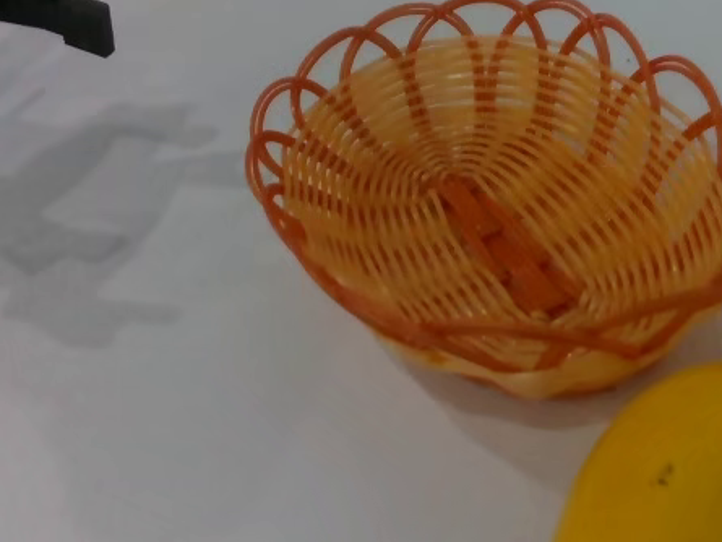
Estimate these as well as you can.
Compared with the spot at pixel (x=578, y=401), is the spot at pixel (x=85, y=242) closer to the camera?

Nope

How long would a straight line from the spot at pixel (x=85, y=242) to the spot at pixel (x=297, y=302) be, in metres?

0.113

What is the distance between the camera and the spot at pixel (x=189, y=443), in metres?

0.309

Tell me if the spot at pixel (x=135, y=440) is nearer to the camera than 0.14 meters.

Nope

For this image, determine the depth of the spot at pixel (x=555, y=471). (Unit: metres)

0.263

Distance of the spot at pixel (x=297, y=302) from the lens, in metres?

0.342

From where this photo was taken, how far away is the spot at pixel (x=213, y=231), in metres?

0.387

Now find how far the spot at pixel (x=555, y=471) is from the spot at pixel (x=189, y=443). (Unit: metres)

0.115

